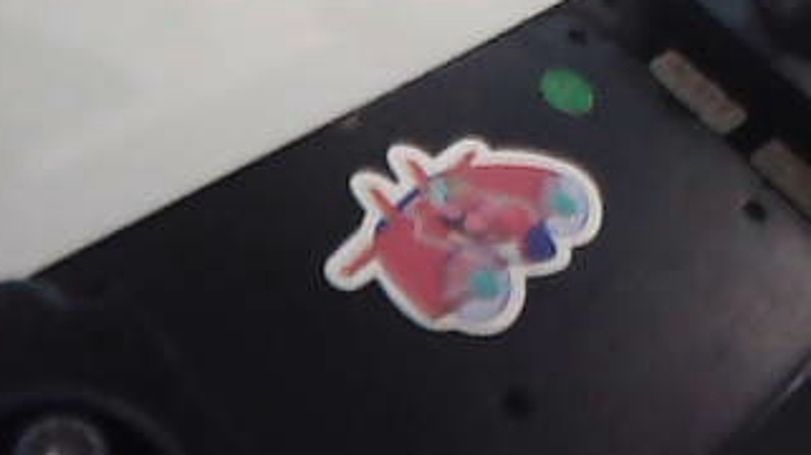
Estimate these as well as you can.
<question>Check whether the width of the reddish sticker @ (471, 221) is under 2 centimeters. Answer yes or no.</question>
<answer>no</answer>
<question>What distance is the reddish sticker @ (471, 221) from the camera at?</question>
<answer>18 centimeters</answer>
